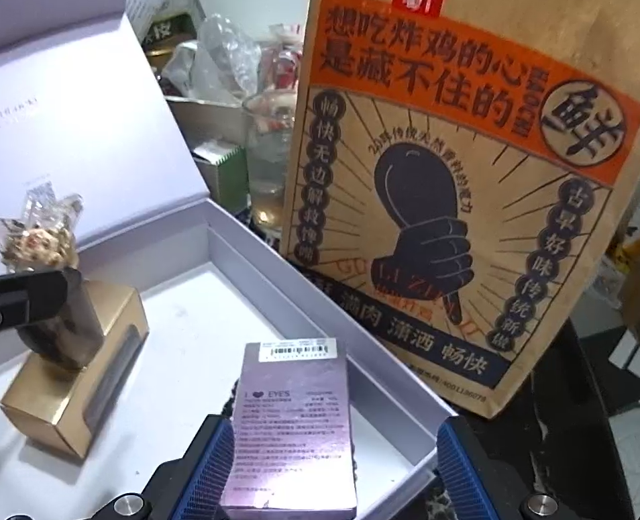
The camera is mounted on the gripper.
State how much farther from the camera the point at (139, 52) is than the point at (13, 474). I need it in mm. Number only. 135
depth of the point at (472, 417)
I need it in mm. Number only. 220
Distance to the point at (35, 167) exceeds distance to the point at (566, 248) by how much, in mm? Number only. 78
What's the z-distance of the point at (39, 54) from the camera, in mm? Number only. 256
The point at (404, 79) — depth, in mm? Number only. 157
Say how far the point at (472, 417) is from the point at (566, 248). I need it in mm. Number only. 121
